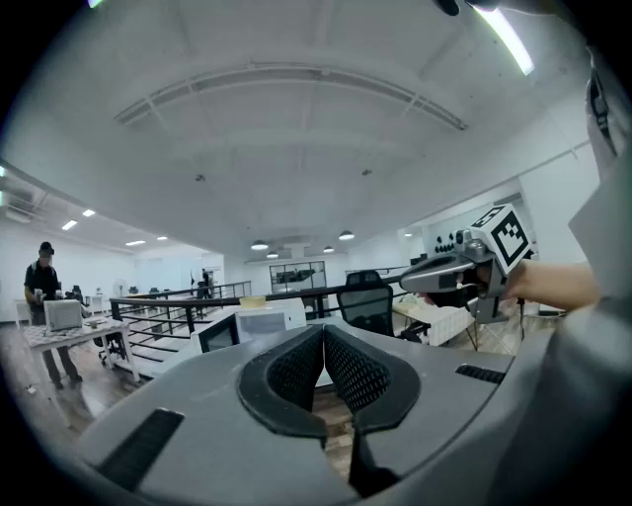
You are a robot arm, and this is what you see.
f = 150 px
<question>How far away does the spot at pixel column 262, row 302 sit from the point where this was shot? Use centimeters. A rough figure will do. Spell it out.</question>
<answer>Ninety-three centimetres.</answer>
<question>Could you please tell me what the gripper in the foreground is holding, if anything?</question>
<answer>Nothing; its fingers are empty.</answer>
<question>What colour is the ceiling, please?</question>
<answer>The ceiling is white.</answer>
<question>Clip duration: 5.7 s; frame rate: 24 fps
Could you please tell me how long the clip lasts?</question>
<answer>5.7 s</answer>
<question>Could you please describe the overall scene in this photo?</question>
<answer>This is a wide, fisheye view of a bright indoor space with white walls, a white ceiling and several lights. A gripper with dark textured fingers fills the foreground, and an arm on the right reaches in with a handheld device bearing a black-and-white marker. Behind them are a dark railing, an office chair and tables, with a person in dark clothing and a cap standing on the left.</answer>
